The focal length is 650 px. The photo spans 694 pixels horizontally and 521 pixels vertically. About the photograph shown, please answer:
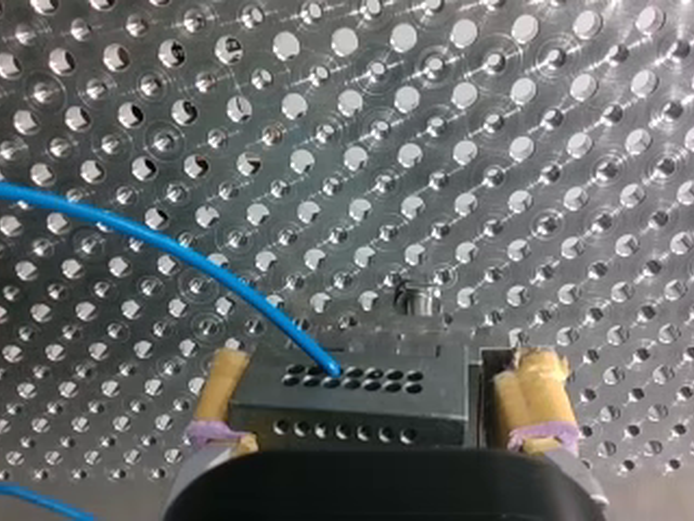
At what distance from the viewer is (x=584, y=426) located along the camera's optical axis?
11.35 inches

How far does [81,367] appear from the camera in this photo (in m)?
0.295

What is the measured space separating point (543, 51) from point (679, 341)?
133 millimetres

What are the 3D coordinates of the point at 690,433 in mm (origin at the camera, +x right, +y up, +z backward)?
(152, -76, -281)

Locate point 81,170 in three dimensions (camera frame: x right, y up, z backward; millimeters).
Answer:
(-99, 34, -252)

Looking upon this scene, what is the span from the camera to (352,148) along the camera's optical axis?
0.240 metres

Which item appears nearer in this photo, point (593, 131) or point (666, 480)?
point (593, 131)

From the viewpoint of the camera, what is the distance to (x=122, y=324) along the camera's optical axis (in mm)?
281

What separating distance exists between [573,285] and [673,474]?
0.110 metres

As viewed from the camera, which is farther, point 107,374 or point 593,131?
point 107,374

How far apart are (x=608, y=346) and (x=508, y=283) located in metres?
0.052

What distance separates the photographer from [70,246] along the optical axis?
0.876ft

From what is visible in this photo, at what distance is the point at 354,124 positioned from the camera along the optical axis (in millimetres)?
236

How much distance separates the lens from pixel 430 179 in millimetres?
243

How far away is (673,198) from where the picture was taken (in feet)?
0.780

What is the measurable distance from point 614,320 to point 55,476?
10.66 inches

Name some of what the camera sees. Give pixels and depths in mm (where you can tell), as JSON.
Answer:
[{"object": "black connector", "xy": [350, 409]}, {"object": "perforated table", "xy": [621, 163], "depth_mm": 234}, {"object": "blue cable", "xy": [131, 222]}]
